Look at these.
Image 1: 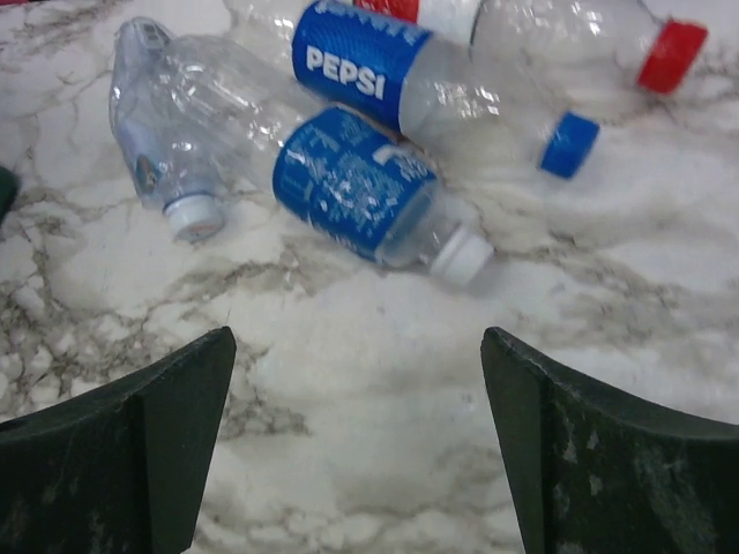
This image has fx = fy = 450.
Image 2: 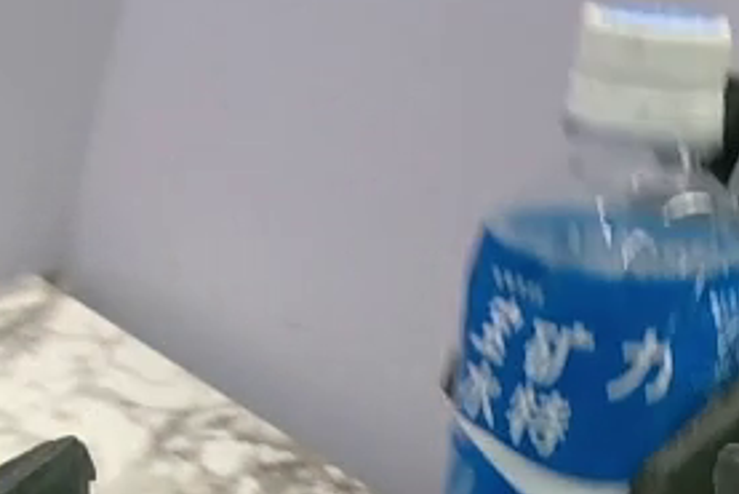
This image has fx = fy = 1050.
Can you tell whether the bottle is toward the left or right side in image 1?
Left.
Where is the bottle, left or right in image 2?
Right.
